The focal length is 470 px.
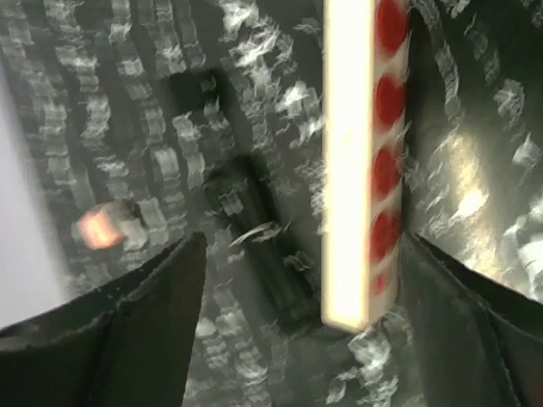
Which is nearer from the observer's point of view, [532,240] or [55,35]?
[532,240]

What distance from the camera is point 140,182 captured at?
515mm

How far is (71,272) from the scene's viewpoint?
0.694 meters

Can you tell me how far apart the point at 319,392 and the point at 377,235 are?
0.198 metres

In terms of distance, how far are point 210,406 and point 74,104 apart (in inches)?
15.18

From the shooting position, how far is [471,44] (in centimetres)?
25.7

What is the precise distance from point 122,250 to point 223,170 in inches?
9.53

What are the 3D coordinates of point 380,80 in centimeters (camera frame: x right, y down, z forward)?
(6.3, -7.1, 26.4)

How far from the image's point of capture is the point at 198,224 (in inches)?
18.54

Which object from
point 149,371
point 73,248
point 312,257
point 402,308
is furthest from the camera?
point 73,248

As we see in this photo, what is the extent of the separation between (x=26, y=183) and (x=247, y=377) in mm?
449

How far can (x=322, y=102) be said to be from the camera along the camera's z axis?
334 millimetres

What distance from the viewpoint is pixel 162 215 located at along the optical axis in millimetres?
506

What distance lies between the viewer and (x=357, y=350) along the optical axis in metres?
0.383

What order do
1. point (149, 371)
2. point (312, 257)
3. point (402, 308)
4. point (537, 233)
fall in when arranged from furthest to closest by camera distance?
point (312, 257), point (402, 308), point (537, 233), point (149, 371)

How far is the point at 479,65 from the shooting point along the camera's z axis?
25.7 cm

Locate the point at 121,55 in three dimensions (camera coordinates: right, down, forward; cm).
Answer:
(-15.0, -14.9, 47.3)

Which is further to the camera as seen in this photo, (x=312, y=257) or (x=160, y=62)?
(x=160, y=62)

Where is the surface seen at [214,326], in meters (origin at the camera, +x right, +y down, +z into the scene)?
(-0.059, 0.129, 0.503)

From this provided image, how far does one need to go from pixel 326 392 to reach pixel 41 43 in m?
0.507

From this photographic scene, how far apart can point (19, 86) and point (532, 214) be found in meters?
0.634

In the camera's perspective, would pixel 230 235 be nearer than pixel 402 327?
No

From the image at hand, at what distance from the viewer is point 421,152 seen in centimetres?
29.6
